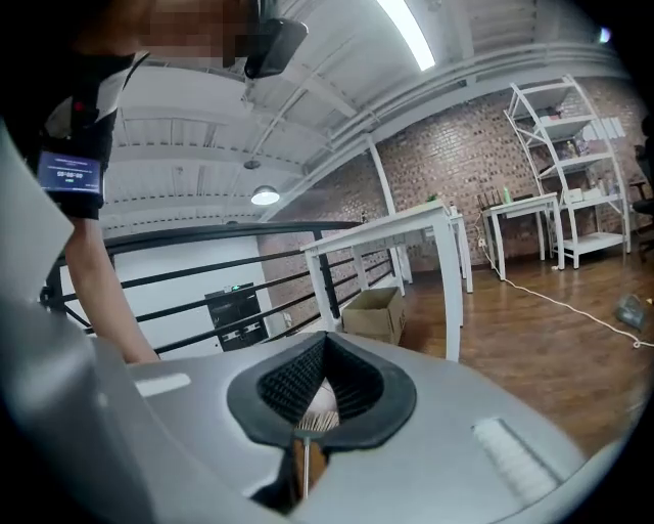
Please report the distance between the lens and the cardboard box at (x=373, y=313).
A: 0.41 meters B: 0.82 meters
-> B
Report the depth value at pixel (x=320, y=242).
A: 0.82 meters B: 0.41 meters
-> A
Depth reading at pixel (x=455, y=358)?
A: 0.73 meters B: 0.43 meters
-> B
For this image, determine the depth of pixel (x=308, y=225).
A: 2.13 meters B: 1.20 meters
-> B
depth check: pixel (x=285, y=120) beyond pixel (x=359, y=204)?
A: Yes B: No
-> B
Which is at less depth: pixel (x=364, y=307) or pixel (x=265, y=201)?
A: pixel (x=265, y=201) B: pixel (x=364, y=307)
-> B
how far between the cardboard box at (x=373, y=313) and pixel (x=320, y=242)
A: 0.49 meters B: 0.10 meters C: 0.17 meters D: 0.29 meters
-> A
